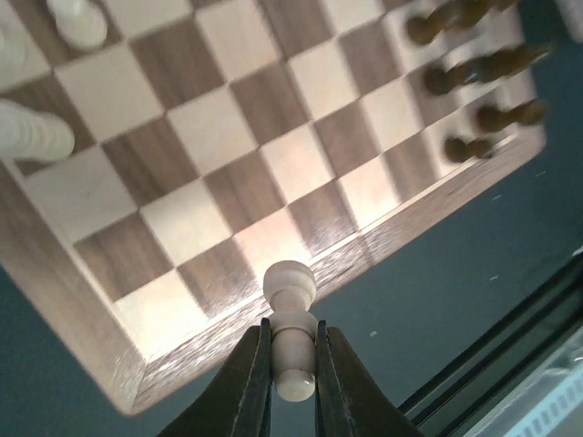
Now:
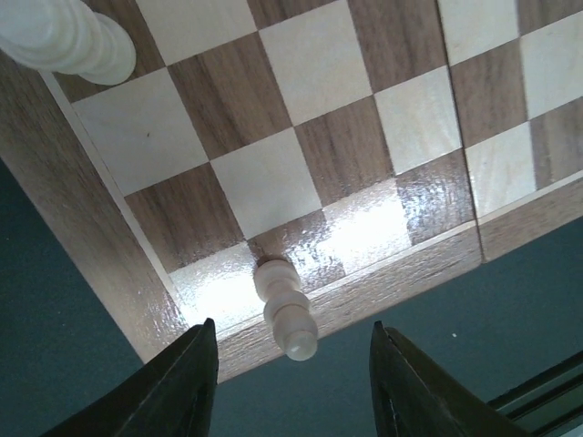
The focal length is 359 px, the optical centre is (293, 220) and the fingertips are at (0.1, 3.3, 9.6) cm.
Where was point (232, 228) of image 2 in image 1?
[163, 258]
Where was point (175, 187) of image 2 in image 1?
[113, 232]
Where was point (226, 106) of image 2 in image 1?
[147, 167]
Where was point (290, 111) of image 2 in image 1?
[197, 166]
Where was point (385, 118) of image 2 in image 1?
[271, 163]
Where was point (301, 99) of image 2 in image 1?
[204, 157]
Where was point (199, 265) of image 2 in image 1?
[139, 292]
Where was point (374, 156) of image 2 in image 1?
[268, 191]
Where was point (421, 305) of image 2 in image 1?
[330, 306]
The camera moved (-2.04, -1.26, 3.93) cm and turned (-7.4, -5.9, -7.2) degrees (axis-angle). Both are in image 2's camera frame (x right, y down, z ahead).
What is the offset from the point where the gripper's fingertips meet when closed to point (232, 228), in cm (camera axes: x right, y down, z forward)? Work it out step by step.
Same point in image 1: (163, 258)
Lens distortion: small
With the camera's turn undone = (163, 258) rotated by (7.4, 5.9, 7.2) degrees = (203, 197)
Parallax in y = 197 − 228 = -31 px
Pixels from centre = 197 − 220 = -23 px
Depth = (focal length × move down − pixels from centre × move ahead) ÷ parallax = (359 × (-1.26) − (-23) × 3.93) ÷ (-31) = (-452.34 − (-90.39)) ÷ (-31) = -361.95 ÷ (-31) = 11.7 cm
Right of the camera = (x − centre x) × depth ÷ focal length = (232 − 293) × 11.7 ÷ 359 = -2.0 cm
Down from the camera = (y − centre y) × depth ÷ focal length = (228 − 220) × 11.7 ÷ 359 = 0.3 cm
From the fingertips = (right, down, depth) − fingertips = (-2.0, 0.3, 11.7) − (0.1, 3.3, 9.6) = (-2.1, -3.0, 2.1) cm
Between the fingers? no
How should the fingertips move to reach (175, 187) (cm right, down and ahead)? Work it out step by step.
Same point in image 1: (113, 232)
Lens distortion: small
With the camera's turn undone = (113, 232) rotated by (7.4, 5.9, 7.2) degrees = (159, 166)
Parallax in y = 166 − 187 = -21 px
Pixels from centre = 166 − 220 = -54 px
Depth = (focal length × move down − pixels from centre × move ahead) ÷ parallax = (359 × (-1.26) − (-54) × 3.93) ÷ (-21) = (-452.34 − (-212.22)) ÷ (-21) = -240.12 ÷ (-21) = 11.4 cm
Right of the camera = (x − centre x) × depth ÷ focal length = (175 − 293) × 11.4 ÷ 359 = -3.7 cm
Down from the camera = (y − centre y) × depth ÷ focal length = (187 − 220) × 11.4 ÷ 359 = -1.0 cm
From the fingertips = (right, down, depth) − fingertips = (-3.7, -1.0, 11.4) − (0.1, 3.3, 9.6) = (-3.8, -4.3, 1.8) cm
Between the fingers? no
